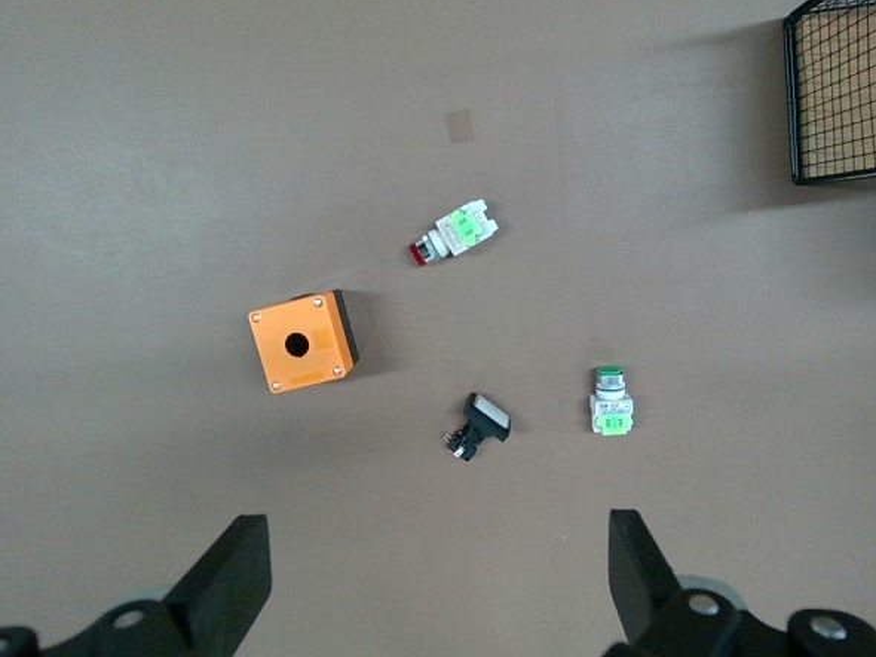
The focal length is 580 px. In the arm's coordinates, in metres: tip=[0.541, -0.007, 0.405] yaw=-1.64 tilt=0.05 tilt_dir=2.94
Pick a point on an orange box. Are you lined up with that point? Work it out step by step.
Orange box: pixel (305, 341)
Spot straight below the gripper: (472, 310)
Gap right in the picture ≈ -0.152 m
Gap up in the picture ≈ -0.019 m
Picture right, in the arm's axes = (cos(yaw), sin(yaw)) = (cos(-1.64), sin(-1.64)) = (-0.069, -0.998)
Picture up, in the arm's axes = (-sin(yaw), cos(yaw)) = (0.998, -0.069)
Move = gap right · picture right + gap up · picture up = -0.152 · (-0.069, -0.998) + (-0.019) · (0.998, -0.069) = (-0.008, 0.153) m
Target = tip + move = (0.541, -0.007) + (-0.008, 0.153) = (0.533, 0.146) m
Length of the move = √((-0.008)² + 0.153²) = 0.153 m
Lined up (within 0.02 m)? 0.153 ≥ 0.02, so no
